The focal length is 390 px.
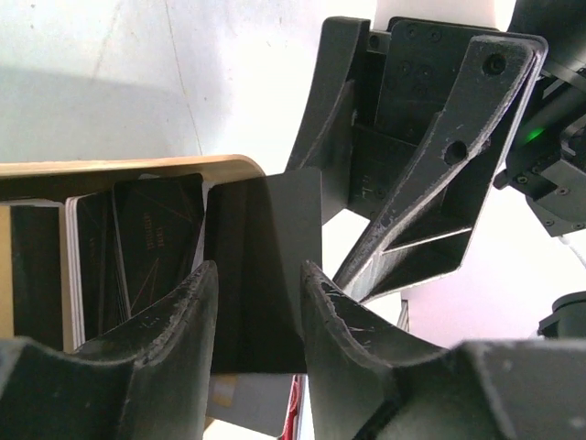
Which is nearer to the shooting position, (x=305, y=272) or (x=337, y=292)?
(x=337, y=292)

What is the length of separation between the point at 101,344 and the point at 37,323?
3.1 cm

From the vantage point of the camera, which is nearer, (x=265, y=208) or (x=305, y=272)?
(x=305, y=272)

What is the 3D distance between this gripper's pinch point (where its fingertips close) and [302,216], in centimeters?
2.8

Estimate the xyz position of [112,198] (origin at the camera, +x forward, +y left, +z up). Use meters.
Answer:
(0.133, 0.063, 0.008)

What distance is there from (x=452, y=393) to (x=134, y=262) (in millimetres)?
127

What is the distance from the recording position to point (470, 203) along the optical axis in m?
0.180

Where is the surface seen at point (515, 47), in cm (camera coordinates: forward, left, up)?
(14.4, -7.8, 6.1)

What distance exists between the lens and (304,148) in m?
0.176

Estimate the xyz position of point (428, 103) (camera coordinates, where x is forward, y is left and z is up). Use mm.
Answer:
(177, -59, 51)

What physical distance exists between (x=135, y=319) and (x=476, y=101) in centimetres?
13.9

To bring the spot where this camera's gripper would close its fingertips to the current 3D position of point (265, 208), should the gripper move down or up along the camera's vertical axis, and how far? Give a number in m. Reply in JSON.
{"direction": "up", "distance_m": 0.023}

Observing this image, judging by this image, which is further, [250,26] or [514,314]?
[514,314]

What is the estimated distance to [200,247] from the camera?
181 mm

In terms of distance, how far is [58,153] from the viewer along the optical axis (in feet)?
0.441

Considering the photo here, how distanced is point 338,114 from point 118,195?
100mm

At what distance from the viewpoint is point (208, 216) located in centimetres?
17.9

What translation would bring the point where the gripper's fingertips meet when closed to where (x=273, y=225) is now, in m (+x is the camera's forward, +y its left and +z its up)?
(0.014, -0.005, 0.016)

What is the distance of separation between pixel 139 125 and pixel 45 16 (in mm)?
53

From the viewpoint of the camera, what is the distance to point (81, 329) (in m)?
0.096

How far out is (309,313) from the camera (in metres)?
0.110

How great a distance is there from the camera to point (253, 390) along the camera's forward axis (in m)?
0.149

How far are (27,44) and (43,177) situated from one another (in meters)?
0.064

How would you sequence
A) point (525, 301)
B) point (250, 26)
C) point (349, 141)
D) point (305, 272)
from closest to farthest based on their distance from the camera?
1. point (305, 272)
2. point (349, 141)
3. point (250, 26)
4. point (525, 301)

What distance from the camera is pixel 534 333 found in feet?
2.836

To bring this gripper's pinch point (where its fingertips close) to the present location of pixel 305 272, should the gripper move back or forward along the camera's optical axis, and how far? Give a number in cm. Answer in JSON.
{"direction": "back", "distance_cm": 1.9}

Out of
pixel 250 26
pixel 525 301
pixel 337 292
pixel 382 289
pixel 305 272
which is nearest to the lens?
pixel 337 292
